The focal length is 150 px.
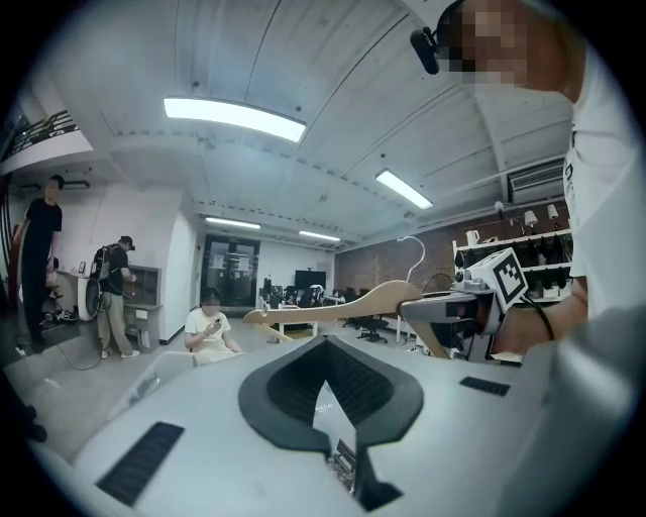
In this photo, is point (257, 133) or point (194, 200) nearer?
point (257, 133)

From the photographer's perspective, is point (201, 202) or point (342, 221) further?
point (342, 221)

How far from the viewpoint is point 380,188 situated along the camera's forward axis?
2.421 m

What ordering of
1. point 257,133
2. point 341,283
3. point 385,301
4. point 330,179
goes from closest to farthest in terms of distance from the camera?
point 385,301 → point 257,133 → point 330,179 → point 341,283

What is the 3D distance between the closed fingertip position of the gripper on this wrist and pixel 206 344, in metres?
1.548

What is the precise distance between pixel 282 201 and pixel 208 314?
2.533 m

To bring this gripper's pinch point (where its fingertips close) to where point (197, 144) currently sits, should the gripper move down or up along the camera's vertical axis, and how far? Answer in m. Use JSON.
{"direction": "up", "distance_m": 1.359}

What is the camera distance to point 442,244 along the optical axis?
2775mm

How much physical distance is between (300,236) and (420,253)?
3.407 m

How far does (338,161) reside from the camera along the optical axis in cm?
187.1

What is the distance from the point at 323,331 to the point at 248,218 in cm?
334.6

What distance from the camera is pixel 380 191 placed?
2.519m

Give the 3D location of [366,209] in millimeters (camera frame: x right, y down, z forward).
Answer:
(989, -1071, 3209)

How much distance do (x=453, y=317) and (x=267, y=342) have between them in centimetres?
331.2

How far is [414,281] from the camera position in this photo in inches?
126.39

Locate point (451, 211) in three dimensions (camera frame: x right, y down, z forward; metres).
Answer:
(2.821, -1.013, 2.660)

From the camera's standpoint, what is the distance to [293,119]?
0.957 metres

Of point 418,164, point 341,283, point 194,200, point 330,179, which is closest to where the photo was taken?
point 418,164

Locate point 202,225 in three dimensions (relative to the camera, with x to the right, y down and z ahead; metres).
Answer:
(-3.476, -0.939, 3.722)

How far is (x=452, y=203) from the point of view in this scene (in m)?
2.488

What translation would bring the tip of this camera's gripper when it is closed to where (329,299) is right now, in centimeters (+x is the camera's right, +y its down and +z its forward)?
(24.6, 136.5, 498.4)

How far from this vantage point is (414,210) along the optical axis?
303.2 centimetres

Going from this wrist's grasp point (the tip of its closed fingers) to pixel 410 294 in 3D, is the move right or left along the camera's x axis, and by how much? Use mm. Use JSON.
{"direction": "right", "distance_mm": 117}

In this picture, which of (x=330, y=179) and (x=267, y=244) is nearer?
(x=330, y=179)

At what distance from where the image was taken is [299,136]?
43.82 inches

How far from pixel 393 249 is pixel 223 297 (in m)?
5.351

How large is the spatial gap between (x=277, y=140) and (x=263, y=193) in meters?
1.298
